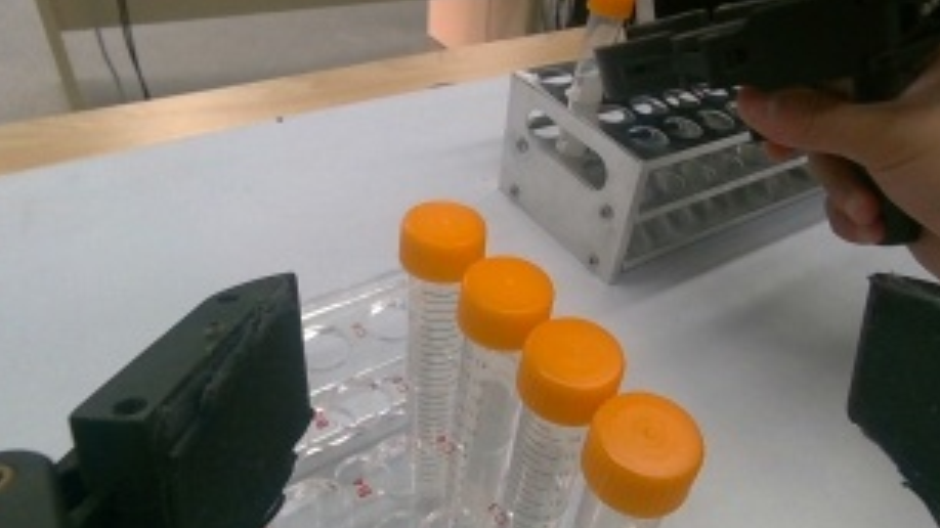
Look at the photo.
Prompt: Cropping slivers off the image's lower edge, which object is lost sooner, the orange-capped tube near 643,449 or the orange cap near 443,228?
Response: the orange-capped tube

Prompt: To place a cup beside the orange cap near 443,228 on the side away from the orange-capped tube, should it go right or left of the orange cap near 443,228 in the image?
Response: left

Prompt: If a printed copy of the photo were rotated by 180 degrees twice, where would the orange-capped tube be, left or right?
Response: right

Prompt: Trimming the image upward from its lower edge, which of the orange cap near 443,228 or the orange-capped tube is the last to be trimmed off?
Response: the orange cap

